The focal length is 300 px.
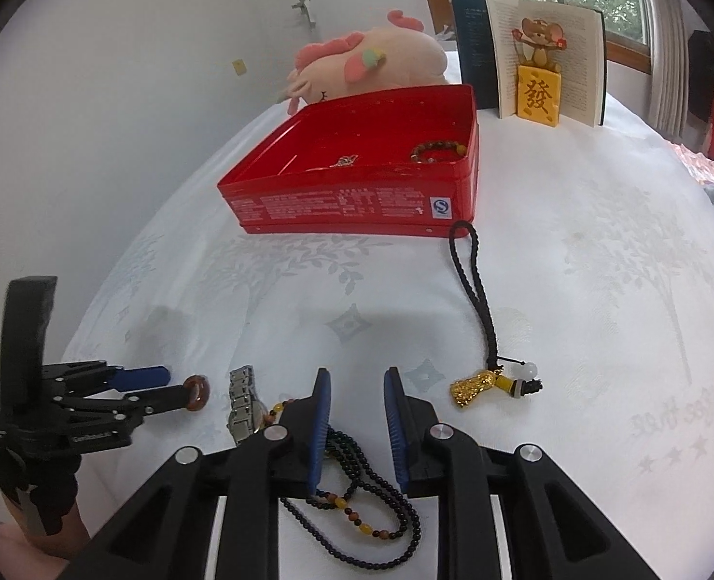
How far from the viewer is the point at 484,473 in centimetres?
5.7

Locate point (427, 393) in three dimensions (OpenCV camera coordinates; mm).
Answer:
(41, 59, 159)

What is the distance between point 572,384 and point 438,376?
84 millimetres

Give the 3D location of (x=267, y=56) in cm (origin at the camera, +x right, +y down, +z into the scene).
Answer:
(-53.5, -142.1, 132.2)

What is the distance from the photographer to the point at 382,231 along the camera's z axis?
9.87 inches

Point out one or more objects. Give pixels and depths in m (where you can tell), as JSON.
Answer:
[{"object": "gold charm", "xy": [472, 389], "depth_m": 0.147}, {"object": "bead bracelet", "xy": [437, 153]}, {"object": "open red tin", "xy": [357, 203], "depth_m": 0.234}, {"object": "black cord", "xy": [472, 280]}, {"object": "open book", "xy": [573, 59]}, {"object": "mouse figurine", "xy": [539, 82], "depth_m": 0.288}]

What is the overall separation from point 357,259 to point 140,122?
123.1cm

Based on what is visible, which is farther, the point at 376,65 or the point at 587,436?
the point at 376,65

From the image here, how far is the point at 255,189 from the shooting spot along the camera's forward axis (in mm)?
258

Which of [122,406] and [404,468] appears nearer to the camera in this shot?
[404,468]

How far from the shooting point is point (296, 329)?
0.21 m

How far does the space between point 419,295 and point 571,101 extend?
0.45m

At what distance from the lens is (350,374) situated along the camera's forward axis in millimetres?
181

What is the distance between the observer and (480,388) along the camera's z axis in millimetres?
146

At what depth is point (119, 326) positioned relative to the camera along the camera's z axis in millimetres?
306

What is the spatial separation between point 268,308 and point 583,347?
23.4cm

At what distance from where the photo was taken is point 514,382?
0.14 meters
